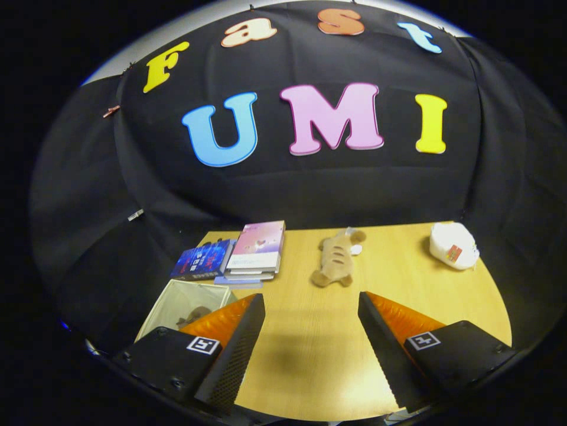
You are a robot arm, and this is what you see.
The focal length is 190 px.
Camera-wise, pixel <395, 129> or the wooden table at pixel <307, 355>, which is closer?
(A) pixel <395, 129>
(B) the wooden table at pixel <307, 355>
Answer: B
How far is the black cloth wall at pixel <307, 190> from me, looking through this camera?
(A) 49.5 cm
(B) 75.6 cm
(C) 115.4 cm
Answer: B
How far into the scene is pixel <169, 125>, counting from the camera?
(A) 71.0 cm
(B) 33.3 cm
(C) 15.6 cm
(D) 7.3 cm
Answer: A
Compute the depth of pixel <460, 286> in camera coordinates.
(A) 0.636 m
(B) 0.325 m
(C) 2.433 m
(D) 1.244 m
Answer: B
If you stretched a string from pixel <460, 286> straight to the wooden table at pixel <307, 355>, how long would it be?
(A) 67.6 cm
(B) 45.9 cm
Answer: B
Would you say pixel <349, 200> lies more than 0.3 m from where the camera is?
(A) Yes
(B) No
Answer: A
